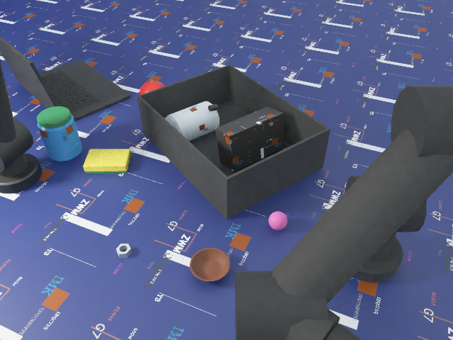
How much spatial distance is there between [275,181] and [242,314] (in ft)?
1.60

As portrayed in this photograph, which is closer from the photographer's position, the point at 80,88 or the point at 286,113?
the point at 286,113

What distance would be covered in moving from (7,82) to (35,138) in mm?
368

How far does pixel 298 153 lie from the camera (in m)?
0.95

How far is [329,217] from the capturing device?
0.53 metres

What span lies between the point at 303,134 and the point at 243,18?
3.056 ft

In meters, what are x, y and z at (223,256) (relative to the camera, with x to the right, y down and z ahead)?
(-0.006, 0.173, 0.828)

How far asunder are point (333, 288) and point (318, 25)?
4.757ft

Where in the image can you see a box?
(250, 138)

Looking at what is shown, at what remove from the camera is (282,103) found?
1077 mm

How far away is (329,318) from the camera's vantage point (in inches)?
19.84

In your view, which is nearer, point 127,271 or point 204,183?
point 127,271

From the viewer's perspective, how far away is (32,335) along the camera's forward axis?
721 millimetres

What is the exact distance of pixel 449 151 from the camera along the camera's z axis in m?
0.48

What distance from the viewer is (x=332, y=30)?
1.69 metres

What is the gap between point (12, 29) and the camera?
5.608 feet

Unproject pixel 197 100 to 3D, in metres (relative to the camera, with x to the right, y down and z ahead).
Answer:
(-0.083, -0.203, 1.212)
